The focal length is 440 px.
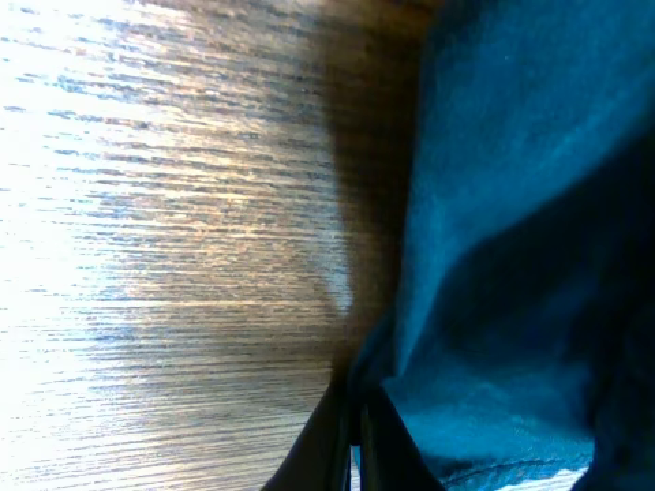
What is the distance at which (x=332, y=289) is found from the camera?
0.078m

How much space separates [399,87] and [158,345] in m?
0.056

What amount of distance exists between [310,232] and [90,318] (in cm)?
3.6

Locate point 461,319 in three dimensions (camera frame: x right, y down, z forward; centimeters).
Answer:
(2.8, 1.5, 8.9)

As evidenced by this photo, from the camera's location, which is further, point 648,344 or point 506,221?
point 648,344

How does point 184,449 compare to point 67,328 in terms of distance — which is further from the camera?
point 184,449

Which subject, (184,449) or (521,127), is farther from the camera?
(184,449)

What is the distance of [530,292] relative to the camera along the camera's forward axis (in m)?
0.090

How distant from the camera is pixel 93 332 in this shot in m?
0.072

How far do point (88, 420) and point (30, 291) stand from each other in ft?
0.100

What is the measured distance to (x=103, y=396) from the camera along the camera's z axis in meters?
0.080

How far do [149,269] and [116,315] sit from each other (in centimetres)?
1.0

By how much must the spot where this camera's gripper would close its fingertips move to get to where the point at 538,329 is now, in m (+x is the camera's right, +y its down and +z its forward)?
(0.041, -0.015, 0.001)

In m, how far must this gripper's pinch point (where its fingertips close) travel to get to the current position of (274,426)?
0.018

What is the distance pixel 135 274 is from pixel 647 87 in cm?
8.4

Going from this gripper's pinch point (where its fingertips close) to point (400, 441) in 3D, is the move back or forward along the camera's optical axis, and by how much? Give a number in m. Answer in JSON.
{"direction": "back", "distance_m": 0.029}

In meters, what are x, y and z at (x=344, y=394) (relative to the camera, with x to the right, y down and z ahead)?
(0.003, 0.030, 0.087)

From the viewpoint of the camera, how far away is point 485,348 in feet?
0.311

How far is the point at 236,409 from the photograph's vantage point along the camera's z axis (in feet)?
0.297

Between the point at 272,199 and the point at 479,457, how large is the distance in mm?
103

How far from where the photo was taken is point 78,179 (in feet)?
0.189

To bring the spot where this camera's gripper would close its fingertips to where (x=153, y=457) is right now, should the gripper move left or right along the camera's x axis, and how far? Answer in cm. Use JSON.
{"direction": "left", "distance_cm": 4.1}

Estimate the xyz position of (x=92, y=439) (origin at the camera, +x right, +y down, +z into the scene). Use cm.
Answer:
(-4.4, 3.6, 8.5)

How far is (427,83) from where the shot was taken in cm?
5.9

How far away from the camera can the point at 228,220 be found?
0.066m
